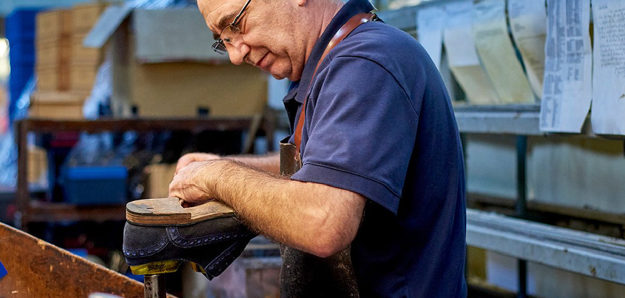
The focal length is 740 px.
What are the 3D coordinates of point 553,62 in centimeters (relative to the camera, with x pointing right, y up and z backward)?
(74, 26, -232)

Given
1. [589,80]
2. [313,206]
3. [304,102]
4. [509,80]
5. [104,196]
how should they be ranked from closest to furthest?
[313,206] → [304,102] → [589,80] → [509,80] → [104,196]

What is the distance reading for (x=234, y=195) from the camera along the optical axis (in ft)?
4.49

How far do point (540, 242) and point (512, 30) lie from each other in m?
0.70

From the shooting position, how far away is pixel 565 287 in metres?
3.07

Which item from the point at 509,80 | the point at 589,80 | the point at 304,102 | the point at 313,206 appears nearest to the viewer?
the point at 313,206

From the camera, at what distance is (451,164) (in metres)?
1.44

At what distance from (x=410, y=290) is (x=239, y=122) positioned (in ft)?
7.90

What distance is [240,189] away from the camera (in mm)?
1365

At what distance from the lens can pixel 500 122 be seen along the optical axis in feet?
8.52

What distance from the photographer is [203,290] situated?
3.19 m

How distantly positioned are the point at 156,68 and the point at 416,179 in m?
2.51

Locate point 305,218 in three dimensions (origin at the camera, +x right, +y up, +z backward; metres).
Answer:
(-0.01, -0.12, -1.25)

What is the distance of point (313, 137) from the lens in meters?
1.31

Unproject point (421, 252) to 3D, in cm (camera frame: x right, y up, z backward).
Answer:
(20, -19, -140)

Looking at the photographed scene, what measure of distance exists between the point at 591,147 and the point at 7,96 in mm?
5571

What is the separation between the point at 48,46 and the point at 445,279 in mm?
3504

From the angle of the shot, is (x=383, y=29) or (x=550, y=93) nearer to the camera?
(x=383, y=29)

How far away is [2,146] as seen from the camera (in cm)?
619

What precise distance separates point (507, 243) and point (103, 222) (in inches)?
88.0

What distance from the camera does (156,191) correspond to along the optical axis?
3500mm

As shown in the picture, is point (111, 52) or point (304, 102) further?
point (111, 52)

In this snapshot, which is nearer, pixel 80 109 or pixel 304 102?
pixel 304 102
